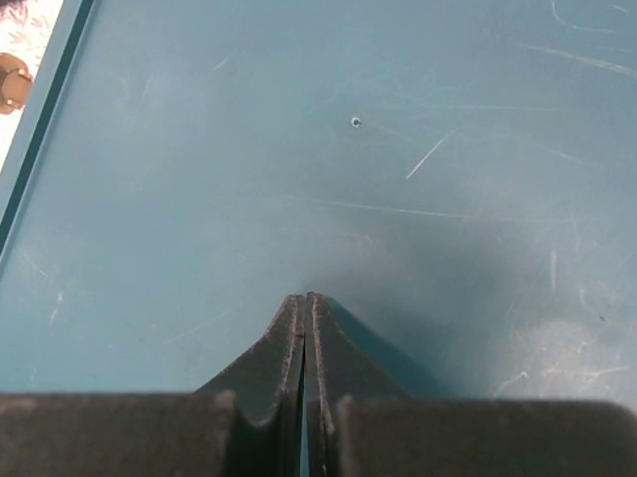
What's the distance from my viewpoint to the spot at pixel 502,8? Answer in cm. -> That's 14.8 cm.
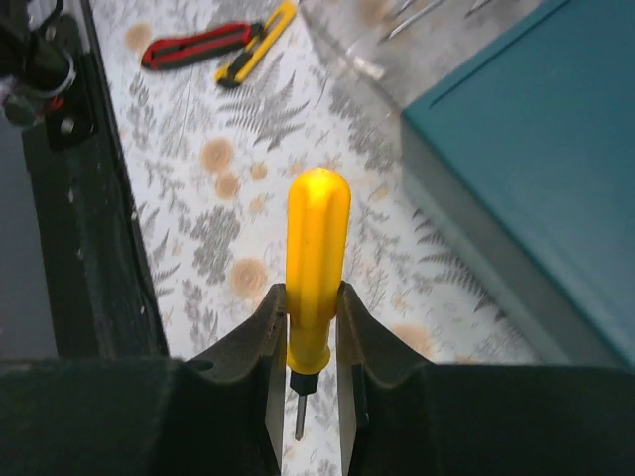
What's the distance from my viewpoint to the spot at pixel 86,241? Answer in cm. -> That's 46.2 cm.
